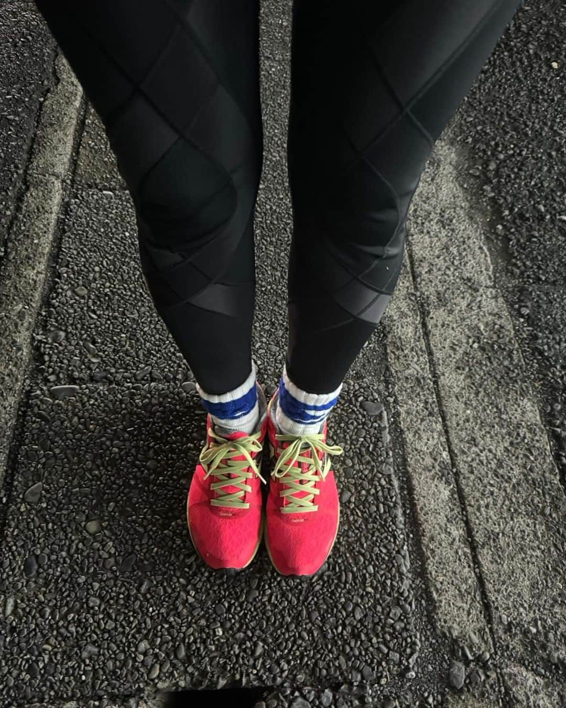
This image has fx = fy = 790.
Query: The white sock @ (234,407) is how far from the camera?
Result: The depth is 36.7 inches.
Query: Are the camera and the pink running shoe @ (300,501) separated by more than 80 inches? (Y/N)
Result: N
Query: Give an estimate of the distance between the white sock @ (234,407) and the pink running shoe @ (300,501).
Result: Estimated: 5.7 inches.
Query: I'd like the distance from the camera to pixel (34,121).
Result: Somewhere near 56.6 inches.
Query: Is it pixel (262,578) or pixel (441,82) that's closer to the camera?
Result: Going with pixel (441,82).
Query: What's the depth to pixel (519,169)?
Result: Close to 56.1 inches.
